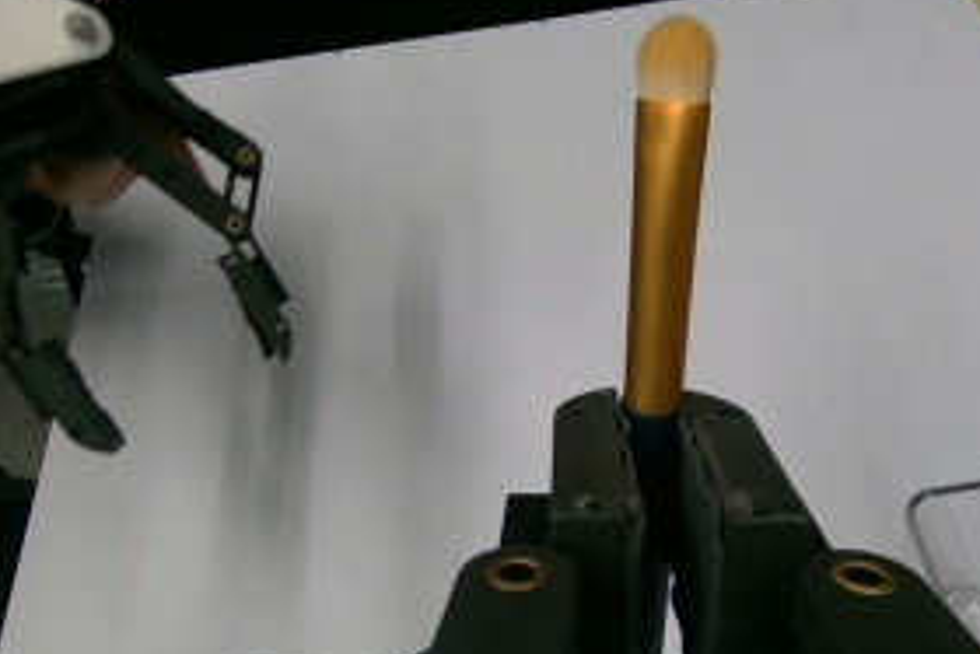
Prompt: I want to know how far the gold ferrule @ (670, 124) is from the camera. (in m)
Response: I'd say 0.080 m.

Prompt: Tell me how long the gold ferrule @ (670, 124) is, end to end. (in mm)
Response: I'd say 37 mm.

